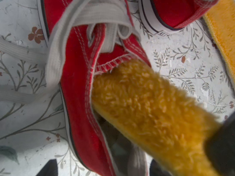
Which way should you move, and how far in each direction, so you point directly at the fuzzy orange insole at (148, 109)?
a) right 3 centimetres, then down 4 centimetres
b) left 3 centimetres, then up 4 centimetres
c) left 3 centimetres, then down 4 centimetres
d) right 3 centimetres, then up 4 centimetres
d) right 3 centimetres, then up 4 centimetres

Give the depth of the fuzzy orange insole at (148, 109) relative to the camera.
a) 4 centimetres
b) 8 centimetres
b) 8 centimetres

